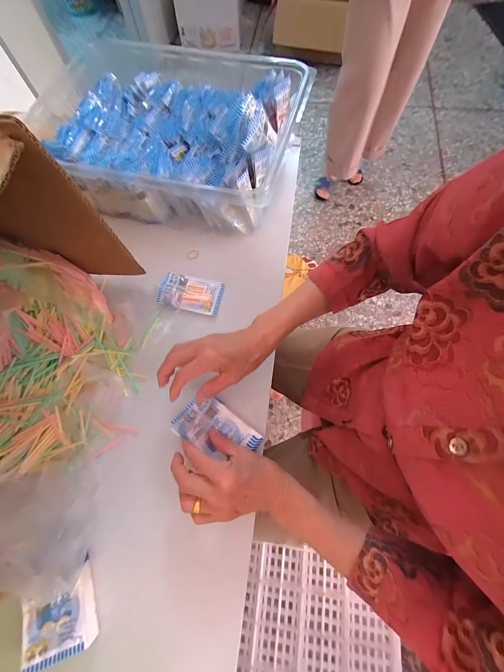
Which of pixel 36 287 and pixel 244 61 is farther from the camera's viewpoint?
pixel 244 61

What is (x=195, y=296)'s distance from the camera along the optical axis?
45.6 centimetres

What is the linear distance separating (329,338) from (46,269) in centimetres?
50.4

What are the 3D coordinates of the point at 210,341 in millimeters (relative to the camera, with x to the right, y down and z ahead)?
(-53, 7, 340)

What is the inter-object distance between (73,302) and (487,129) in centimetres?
241.3

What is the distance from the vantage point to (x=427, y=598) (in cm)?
24.7

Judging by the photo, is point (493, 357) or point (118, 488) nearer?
point (493, 357)

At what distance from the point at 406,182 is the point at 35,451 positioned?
1.90 metres

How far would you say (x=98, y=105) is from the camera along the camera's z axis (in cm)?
51.7

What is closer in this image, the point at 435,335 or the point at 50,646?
the point at 435,335

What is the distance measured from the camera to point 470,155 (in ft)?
5.17

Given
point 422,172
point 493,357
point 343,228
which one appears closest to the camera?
point 493,357

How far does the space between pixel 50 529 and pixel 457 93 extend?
294.9 centimetres

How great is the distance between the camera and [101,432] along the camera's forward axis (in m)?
0.39

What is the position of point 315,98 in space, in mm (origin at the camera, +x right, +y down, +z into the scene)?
(502, -1881, 2114)

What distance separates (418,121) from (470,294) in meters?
2.24

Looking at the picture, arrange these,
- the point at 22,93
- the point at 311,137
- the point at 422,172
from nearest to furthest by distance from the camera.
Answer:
1. the point at 22,93
2. the point at 422,172
3. the point at 311,137

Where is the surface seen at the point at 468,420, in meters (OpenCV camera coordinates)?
(0.178, 0.070, 0.219)

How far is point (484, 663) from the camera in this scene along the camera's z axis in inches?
7.94

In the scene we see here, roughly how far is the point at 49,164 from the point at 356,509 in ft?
1.97

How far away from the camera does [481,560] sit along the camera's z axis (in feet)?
0.62

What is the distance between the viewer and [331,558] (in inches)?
11.54

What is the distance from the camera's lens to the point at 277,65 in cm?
49.0
